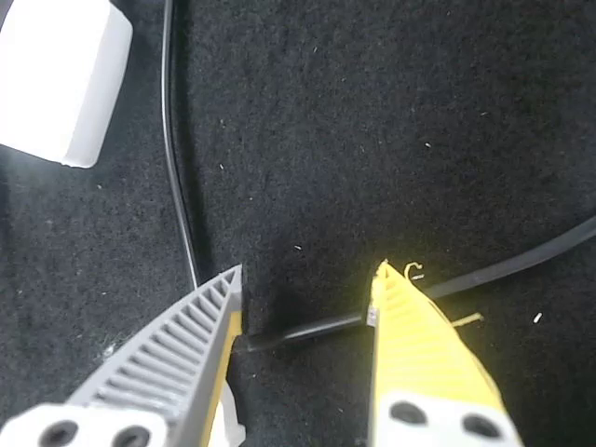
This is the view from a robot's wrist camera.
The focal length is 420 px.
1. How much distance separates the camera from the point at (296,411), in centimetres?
about 13.4 centimetres
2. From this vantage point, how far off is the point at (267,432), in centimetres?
about 13.4 centimetres
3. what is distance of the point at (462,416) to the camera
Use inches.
about 3.0 inches
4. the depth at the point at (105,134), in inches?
about 5.5 inches
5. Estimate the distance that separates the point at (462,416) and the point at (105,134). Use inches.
about 5.0 inches
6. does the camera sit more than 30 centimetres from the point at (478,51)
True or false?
false
